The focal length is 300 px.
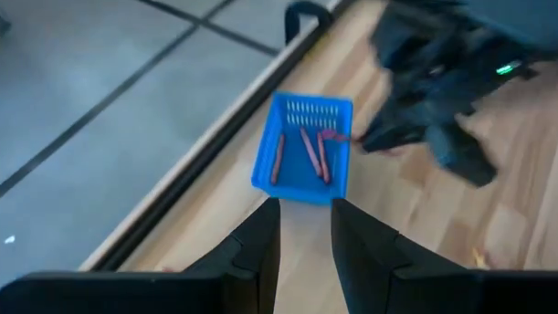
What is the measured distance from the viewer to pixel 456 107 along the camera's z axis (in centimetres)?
23.4

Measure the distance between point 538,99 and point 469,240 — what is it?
28.1 centimetres

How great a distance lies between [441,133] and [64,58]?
2489mm

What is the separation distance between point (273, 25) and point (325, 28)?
159.7 cm

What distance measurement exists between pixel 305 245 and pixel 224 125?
22.0 centimetres

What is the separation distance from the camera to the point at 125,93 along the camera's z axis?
1.79 m

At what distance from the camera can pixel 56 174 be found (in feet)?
4.97

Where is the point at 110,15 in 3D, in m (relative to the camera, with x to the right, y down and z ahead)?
(-1.282, -1.083, 2.254)

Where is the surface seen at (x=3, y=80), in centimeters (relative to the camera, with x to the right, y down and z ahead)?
(-181.1, -50.0, 193.9)

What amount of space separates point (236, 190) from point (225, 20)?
198.7cm

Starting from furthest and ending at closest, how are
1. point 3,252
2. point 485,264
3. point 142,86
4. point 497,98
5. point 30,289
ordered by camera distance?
point 142,86 > point 3,252 > point 497,98 > point 485,264 > point 30,289

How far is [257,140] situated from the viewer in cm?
46.0

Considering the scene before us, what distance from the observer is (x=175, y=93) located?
174.9 centimetres

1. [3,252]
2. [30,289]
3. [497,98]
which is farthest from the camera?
[3,252]

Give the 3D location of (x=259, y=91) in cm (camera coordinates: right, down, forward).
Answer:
(-3.2, -10.8, 49.3)

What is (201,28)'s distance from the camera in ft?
6.78

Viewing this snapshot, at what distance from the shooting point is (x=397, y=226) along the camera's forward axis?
1.226 ft

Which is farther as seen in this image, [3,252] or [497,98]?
[3,252]

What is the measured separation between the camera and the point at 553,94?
0.46 metres

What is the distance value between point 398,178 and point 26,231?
1.67 metres

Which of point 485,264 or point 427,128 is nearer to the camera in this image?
point 427,128

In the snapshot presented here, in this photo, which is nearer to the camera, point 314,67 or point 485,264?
point 485,264

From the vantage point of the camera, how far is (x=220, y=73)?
180.9cm
